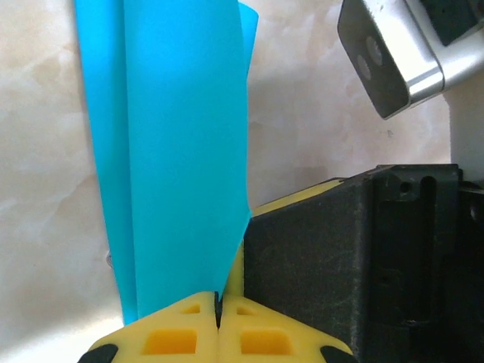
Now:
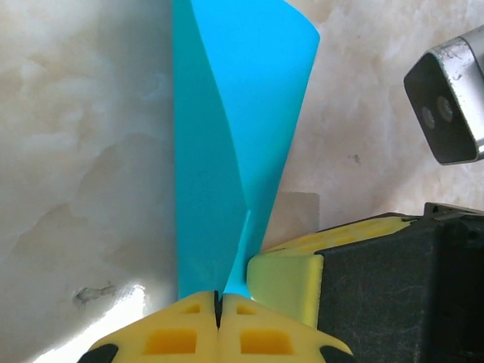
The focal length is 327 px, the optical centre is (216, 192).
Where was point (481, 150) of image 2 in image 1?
moved
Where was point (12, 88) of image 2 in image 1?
[52, 73]
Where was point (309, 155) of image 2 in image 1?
[335, 130]
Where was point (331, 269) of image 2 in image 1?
moved
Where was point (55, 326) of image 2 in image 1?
[91, 282]
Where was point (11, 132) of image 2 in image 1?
[52, 111]
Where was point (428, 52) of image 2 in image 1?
moved
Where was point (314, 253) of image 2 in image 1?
moved
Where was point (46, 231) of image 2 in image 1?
[83, 197]
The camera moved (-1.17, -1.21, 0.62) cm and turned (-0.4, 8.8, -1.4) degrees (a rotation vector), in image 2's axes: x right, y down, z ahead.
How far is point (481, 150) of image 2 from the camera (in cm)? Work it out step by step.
Same point in image 1: it moved, so can't triangulate
Depth ≈ 10.5 cm
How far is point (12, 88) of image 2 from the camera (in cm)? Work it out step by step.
Same point in image 1: (52, 73)
Lens distortion: small
With the camera's turn undone = (52, 73) rotated by (0.4, -8.8, 1.4) degrees = (-14, 54)
Shift in y = 54 − 88 = -34 px
Pixels from centre = 54 − 192 = -138 px
Depth = (focal length × move down − pixels from centre × move ahead) / shift = (327 × (-1.21) − (-138) × 0.62) / (-34) = (-395.67 − (-85.56)) / (-34) = -310.11 / (-34) = 9.1 cm
